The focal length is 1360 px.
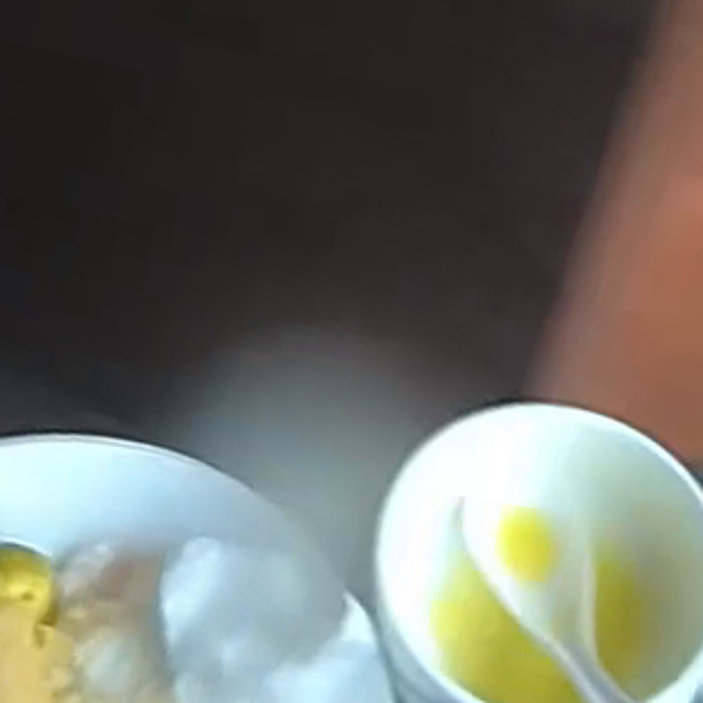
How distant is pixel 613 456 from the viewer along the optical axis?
0.472m

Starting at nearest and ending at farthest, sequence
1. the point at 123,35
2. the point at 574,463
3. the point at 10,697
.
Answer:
the point at 10,697, the point at 574,463, the point at 123,35

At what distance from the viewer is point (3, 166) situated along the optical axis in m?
0.844

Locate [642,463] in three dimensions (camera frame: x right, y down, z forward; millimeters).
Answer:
(102, 39, 470)

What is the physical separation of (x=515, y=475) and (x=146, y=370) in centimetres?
48.7

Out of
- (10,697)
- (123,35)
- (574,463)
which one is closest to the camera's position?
(10,697)

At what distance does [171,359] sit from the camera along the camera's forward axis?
0.924m

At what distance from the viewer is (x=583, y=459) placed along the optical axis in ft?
1.554

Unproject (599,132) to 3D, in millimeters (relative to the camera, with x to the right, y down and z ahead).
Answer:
(184, -162, 996)

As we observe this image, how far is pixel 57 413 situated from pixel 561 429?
500 mm

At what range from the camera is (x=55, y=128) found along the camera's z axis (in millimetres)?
850

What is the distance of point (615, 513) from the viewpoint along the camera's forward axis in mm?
474

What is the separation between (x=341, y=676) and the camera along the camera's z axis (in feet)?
1.429

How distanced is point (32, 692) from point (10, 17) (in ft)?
1.629

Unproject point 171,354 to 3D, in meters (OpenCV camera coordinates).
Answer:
(-0.121, 0.002, 0.924)

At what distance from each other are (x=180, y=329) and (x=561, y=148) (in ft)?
0.972

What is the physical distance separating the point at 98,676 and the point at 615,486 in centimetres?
18.5

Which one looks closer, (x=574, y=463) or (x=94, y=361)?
(x=574, y=463)

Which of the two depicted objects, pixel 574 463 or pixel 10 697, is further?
pixel 574 463

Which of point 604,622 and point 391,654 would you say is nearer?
point 391,654

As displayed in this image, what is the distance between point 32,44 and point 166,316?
7.70 inches

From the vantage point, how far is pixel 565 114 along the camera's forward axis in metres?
0.943

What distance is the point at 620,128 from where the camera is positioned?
1034 millimetres
